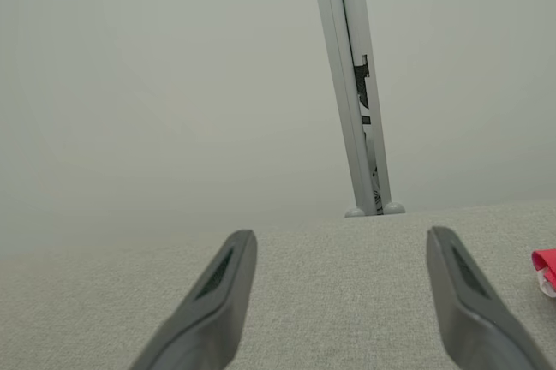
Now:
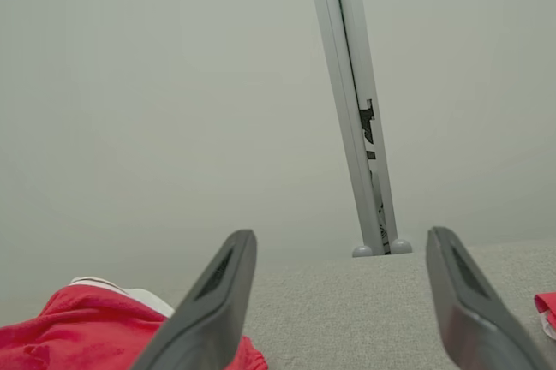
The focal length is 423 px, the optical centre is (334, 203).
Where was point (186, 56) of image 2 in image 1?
[171, 7]
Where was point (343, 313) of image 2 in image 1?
[333, 271]
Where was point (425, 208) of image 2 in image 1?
[419, 167]
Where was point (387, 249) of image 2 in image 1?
[380, 212]
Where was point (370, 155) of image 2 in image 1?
[365, 120]
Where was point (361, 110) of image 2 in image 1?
[356, 67]
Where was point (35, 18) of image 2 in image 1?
out of view
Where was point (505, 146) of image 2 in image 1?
[503, 106]
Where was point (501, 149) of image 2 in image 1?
[500, 110]
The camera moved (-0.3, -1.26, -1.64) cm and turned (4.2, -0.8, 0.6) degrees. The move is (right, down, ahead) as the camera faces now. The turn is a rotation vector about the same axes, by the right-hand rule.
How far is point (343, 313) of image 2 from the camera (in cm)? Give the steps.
In image 1: (333, 271)
Lens distortion: small
With the camera's turn undone = (333, 271) rotated by (-4.2, 0.8, -0.6) degrees = (340, 303)
Disparity in y = 303 - 313 = -10 px
Pixels from centre = 303 - 203 = 100 px
Depth = (focal length * move down - pixels from centre * move ahead) / disparity = (423 * (-1.26) - 100 * (-1.64)) / (-10) = (-532.98 - (-164)) / (-10) = -368.98 / (-10) = 36.9 cm
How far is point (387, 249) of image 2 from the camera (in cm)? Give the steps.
In image 1: (380, 212)
Lens distortion: small
With the camera's turn undone = (380, 212) rotated by (-4.2, 0.8, -0.6) degrees = (386, 243)
Disparity in y = 243 - 249 = -6 px, too small to triangulate
Estimated depth ~ 78.7 cm
